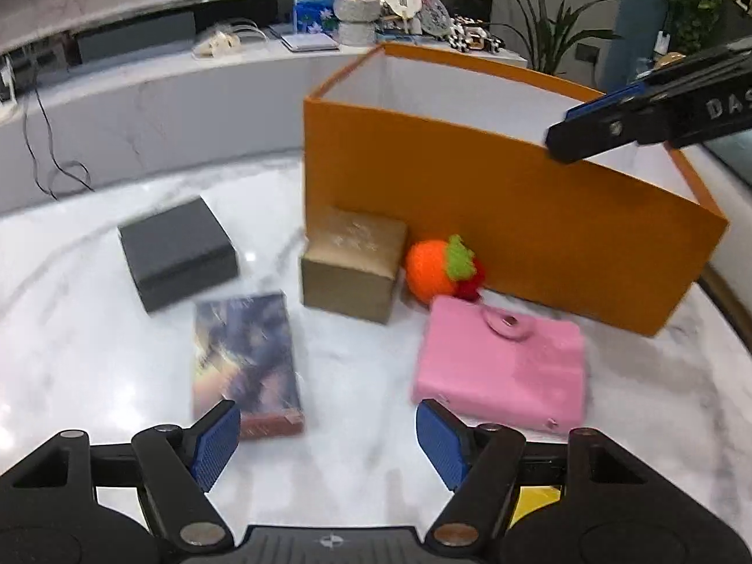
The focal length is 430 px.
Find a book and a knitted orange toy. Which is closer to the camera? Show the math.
Book: at (243, 357), depth ≈ 22.8 cm
Knitted orange toy: at (437, 271), depth ≈ 26.0 cm
Depths: 22.8 < 26.0
Closer to the camera: book
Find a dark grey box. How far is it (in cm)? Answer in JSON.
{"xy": [176, 254], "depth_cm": 27.2}
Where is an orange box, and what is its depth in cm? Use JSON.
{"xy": [503, 207], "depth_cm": 24.9}
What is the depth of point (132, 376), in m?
0.244
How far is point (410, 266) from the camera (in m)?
0.270
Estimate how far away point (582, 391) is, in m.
0.216
